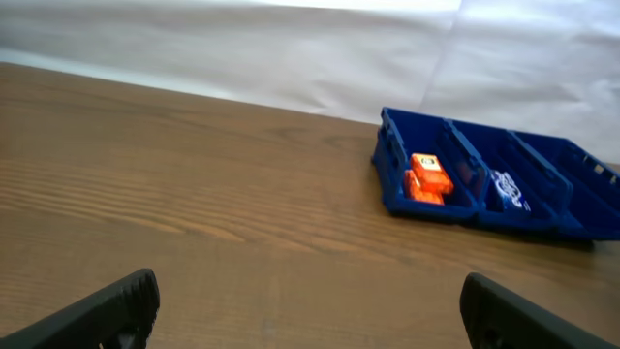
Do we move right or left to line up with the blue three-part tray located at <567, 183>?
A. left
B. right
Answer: B
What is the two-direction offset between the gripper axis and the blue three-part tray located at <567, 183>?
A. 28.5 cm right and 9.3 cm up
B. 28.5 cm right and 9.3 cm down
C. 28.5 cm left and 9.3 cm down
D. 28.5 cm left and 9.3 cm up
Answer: B
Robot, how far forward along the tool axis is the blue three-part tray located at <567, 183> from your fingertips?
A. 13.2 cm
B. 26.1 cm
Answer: B
